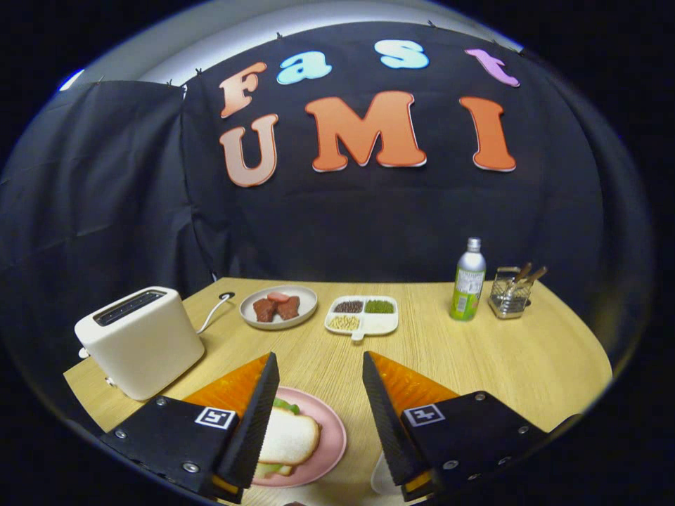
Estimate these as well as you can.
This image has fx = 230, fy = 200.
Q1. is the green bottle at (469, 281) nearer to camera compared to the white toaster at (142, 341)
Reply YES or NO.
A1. NO

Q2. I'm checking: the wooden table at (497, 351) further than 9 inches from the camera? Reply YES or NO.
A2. YES

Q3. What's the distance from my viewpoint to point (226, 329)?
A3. Approx. 483 millimeters

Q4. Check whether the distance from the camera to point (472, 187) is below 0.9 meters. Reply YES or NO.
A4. YES

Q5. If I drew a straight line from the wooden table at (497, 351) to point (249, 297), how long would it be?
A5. Approx. 620 millimeters

